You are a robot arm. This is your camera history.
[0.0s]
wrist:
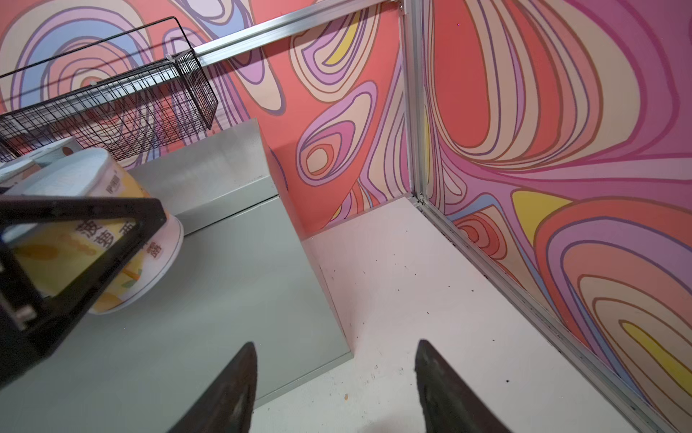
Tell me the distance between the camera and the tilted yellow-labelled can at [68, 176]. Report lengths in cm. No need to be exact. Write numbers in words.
Fourteen centimetres.
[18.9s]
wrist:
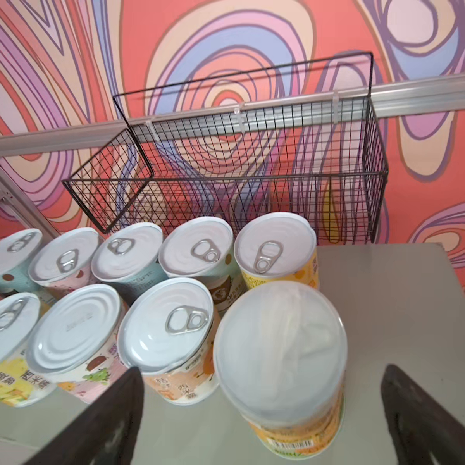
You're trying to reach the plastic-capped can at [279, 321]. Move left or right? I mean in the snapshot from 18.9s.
Right.
